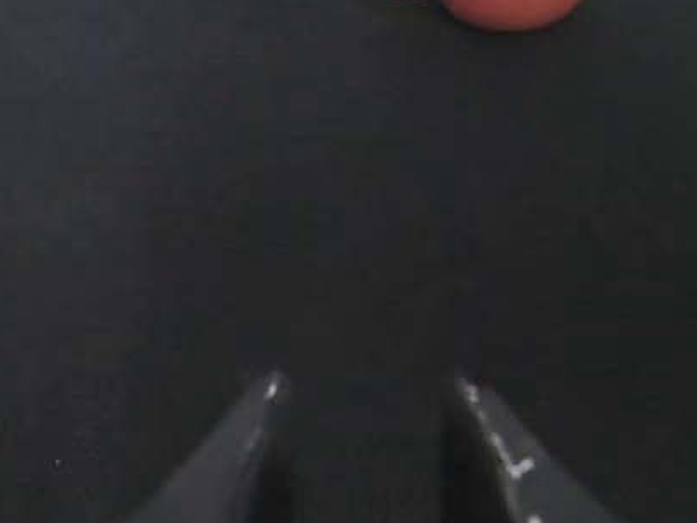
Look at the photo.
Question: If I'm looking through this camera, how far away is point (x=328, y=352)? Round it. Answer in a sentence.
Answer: The camera is 0.33 metres from point (x=328, y=352).

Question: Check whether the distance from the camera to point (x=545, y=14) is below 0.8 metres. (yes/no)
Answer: Yes.

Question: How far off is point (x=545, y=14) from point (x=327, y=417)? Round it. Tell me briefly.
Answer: 0.24 metres

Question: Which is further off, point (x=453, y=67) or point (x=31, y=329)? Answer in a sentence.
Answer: Point (x=453, y=67) is farther.

